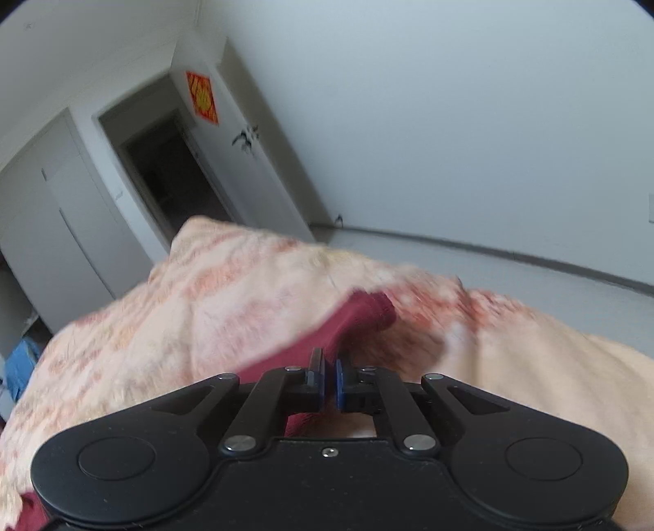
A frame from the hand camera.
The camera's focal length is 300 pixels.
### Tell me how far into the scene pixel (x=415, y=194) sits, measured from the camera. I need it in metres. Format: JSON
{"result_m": 1.53}

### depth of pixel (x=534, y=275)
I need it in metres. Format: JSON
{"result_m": 1.14}

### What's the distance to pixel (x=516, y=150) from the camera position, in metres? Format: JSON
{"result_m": 0.90}

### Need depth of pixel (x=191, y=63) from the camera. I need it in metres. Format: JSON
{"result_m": 1.65}

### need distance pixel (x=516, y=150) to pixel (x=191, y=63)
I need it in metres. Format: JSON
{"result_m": 2.18}

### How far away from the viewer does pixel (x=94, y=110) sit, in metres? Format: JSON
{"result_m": 1.77}

